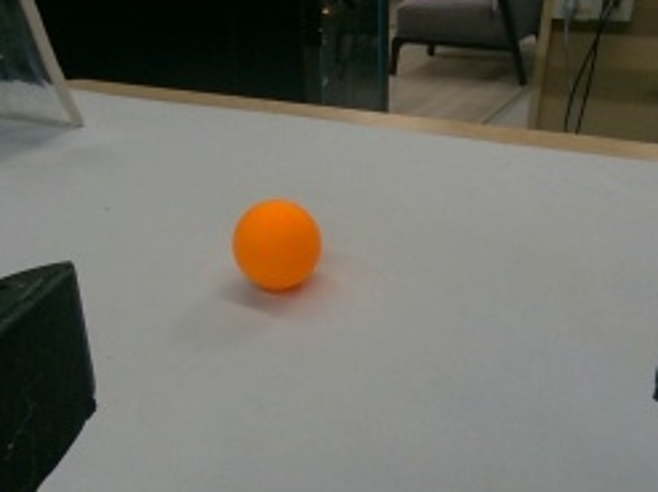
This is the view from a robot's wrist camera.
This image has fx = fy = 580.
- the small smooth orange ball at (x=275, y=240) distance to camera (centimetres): 25.0
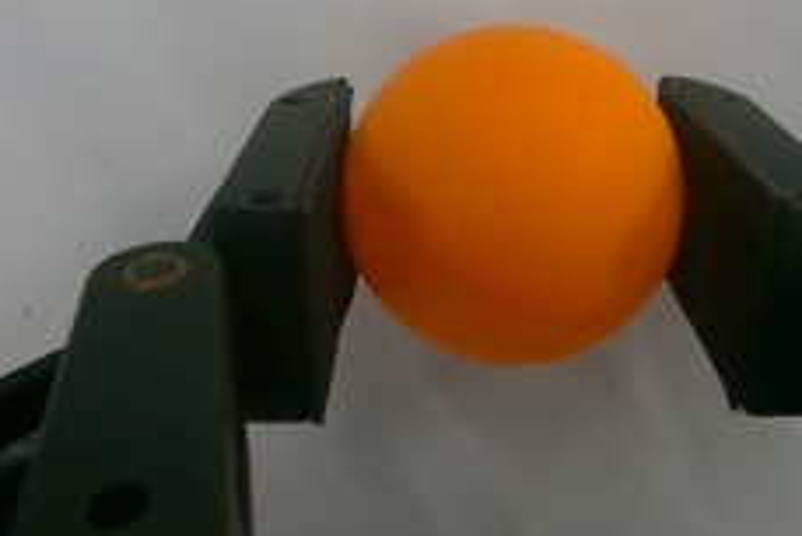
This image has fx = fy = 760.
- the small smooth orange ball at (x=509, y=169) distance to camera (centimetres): 8.5
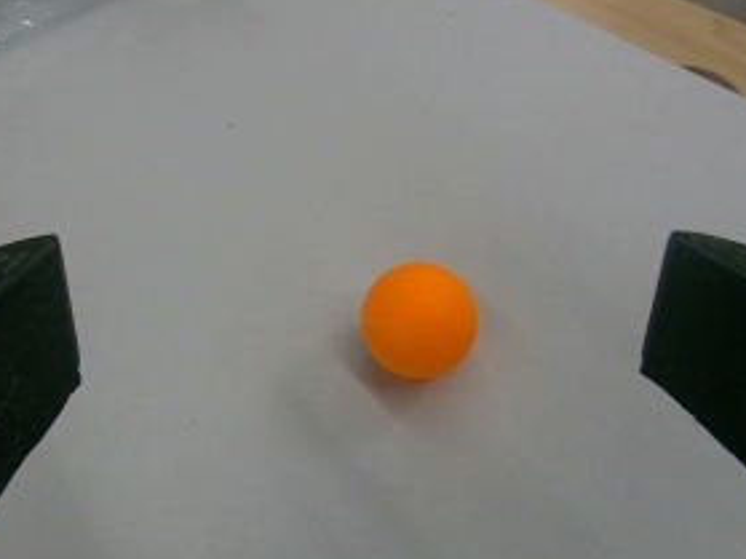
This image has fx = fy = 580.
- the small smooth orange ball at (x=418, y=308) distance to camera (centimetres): 18.6
